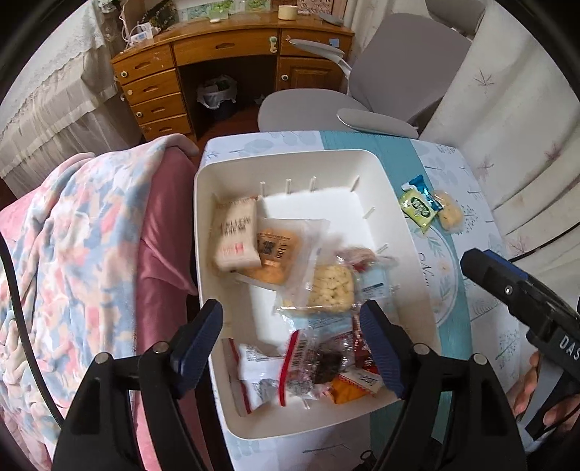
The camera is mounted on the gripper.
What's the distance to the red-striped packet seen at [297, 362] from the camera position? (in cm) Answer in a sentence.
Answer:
Its depth is about 20.8 cm.
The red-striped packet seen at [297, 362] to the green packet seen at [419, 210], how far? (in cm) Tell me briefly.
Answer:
Around 31.3 cm.
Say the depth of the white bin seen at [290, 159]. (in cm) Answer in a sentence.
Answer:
The depth is 28.1 cm.
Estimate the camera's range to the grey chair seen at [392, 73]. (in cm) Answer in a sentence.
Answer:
It's about 51.6 cm away.
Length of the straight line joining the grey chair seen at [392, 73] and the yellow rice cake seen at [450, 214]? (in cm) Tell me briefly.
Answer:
About 55.0 cm, straight-line.
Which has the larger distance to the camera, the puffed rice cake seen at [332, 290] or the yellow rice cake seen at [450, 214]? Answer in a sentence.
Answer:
It would be the yellow rice cake.
